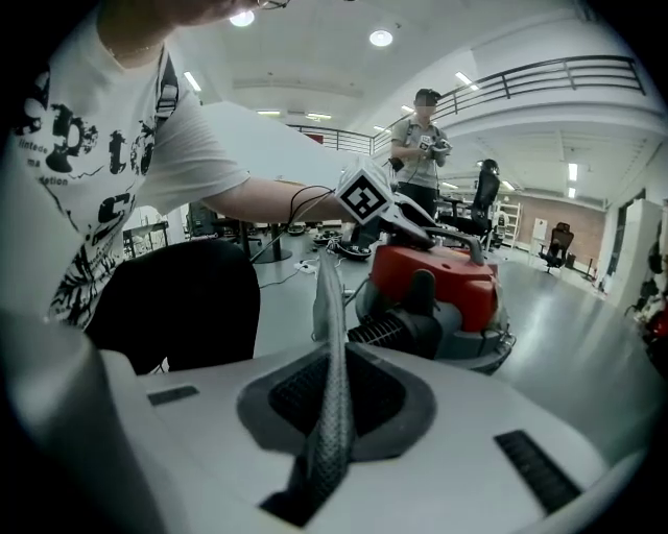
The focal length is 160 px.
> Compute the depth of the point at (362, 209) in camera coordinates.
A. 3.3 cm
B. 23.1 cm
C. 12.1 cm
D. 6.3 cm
B
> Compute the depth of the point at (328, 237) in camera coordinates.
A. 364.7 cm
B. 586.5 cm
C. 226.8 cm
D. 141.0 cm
C
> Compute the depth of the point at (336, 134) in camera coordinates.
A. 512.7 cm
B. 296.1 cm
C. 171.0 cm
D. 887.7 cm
A
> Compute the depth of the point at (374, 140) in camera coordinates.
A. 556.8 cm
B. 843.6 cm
A
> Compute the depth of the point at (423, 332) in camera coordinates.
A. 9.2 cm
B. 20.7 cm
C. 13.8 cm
C
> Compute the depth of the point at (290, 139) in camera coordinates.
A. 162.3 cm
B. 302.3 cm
B
